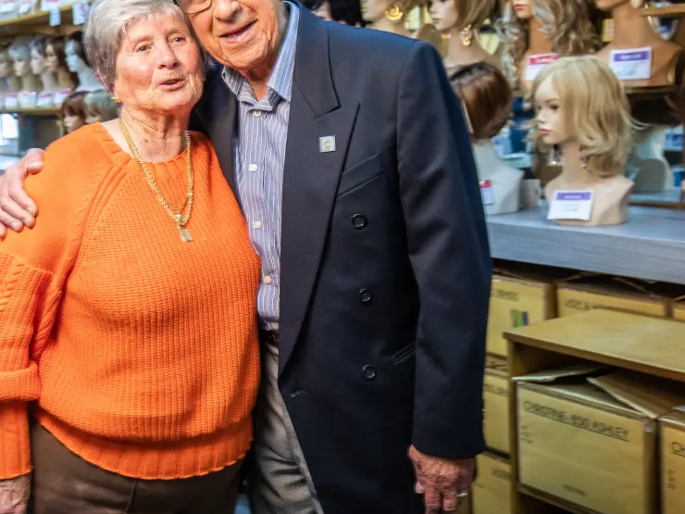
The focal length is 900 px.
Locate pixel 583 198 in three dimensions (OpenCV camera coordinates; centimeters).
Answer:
(68, -17, 259)

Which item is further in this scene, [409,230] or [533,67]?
[533,67]

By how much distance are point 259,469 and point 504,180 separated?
157cm

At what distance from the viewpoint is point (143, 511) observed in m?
1.50

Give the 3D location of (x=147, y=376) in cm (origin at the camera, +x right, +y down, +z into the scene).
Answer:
(-31, 19, 143)

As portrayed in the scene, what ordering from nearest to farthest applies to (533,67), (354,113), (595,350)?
1. (354,113)
2. (595,350)
3. (533,67)

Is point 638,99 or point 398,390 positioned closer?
point 398,390

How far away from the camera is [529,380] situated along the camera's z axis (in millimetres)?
2119

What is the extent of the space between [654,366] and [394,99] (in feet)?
2.70

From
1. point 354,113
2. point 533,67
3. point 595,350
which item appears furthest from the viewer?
point 533,67

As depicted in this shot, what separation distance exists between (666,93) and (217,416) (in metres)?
1.95

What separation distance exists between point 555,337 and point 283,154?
89 centimetres

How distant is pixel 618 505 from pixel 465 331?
2.67ft

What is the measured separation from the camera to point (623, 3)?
8.86ft

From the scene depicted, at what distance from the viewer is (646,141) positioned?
3.16 m

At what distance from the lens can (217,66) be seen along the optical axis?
5.65ft

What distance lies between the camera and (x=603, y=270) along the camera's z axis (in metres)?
2.43

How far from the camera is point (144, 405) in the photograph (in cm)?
142

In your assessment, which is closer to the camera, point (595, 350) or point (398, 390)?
point (398, 390)

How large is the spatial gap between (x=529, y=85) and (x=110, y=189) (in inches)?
72.4

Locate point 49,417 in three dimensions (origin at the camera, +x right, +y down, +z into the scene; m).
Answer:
(-0.49, 0.27, 1.49)

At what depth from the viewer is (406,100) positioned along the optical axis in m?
1.39

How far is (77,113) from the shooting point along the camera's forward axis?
14.6ft
